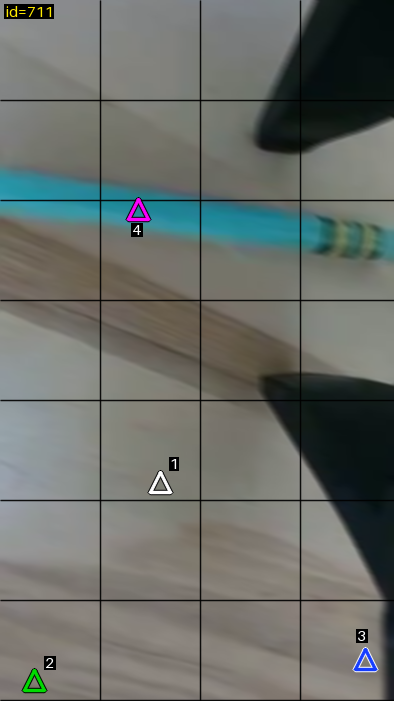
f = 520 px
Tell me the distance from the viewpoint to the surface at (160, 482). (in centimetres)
10.2 cm
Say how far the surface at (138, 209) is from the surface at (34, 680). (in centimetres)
8.8 cm
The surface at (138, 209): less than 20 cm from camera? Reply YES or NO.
YES
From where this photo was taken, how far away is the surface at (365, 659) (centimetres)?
12.4 cm
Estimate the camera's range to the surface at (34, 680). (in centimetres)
10.0 cm
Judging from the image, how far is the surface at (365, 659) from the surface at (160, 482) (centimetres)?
6.7 cm
